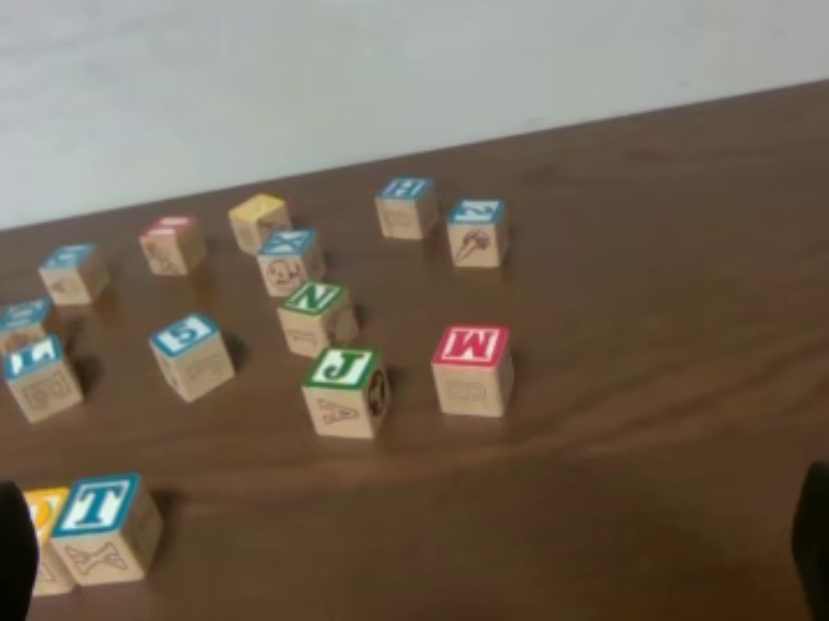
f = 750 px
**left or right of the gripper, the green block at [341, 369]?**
Left.

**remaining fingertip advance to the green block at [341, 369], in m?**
Approximately 0.222 meters.

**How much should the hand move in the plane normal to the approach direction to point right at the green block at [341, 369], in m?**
Left by 0.027 meters; down by 0.113 meters.

